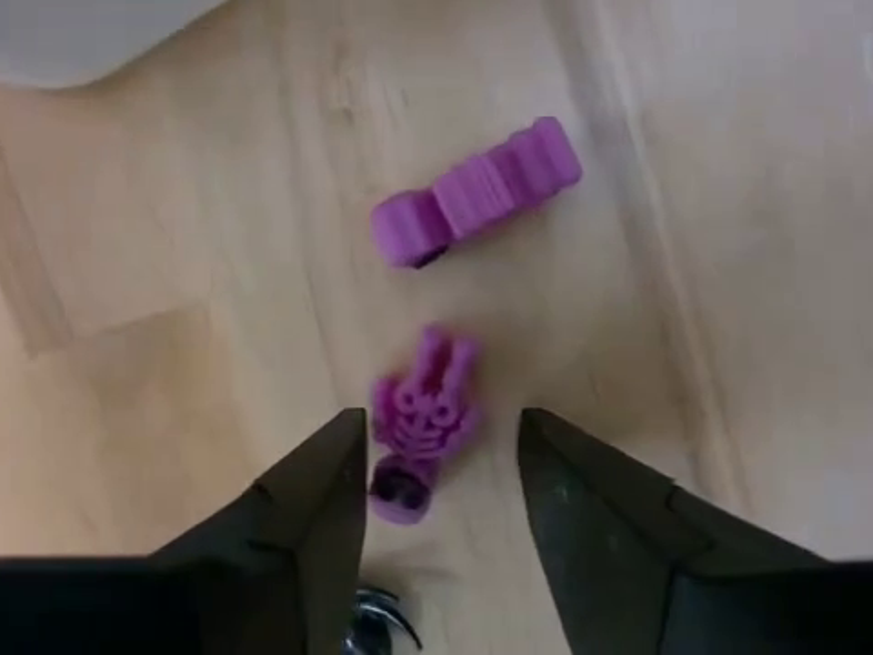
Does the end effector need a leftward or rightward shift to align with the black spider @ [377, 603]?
Left, no doubt.
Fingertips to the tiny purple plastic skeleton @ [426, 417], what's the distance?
It's 0.011 m.
